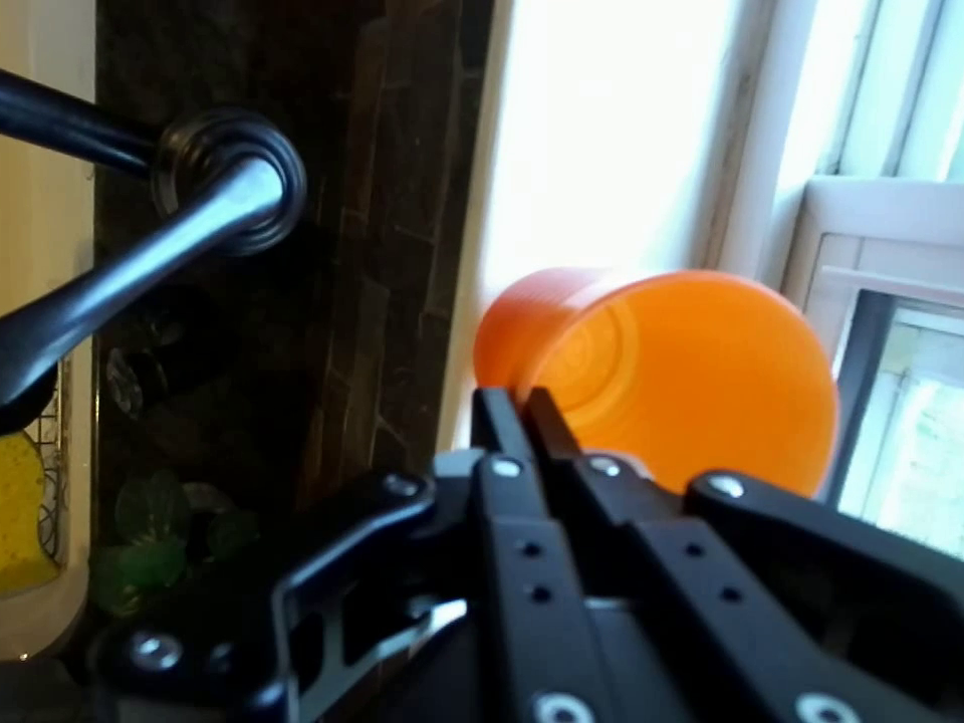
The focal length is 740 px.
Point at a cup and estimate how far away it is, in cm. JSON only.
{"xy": [702, 371], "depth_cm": 20.0}
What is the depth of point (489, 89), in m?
0.23
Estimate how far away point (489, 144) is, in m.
0.23
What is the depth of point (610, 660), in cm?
8.6
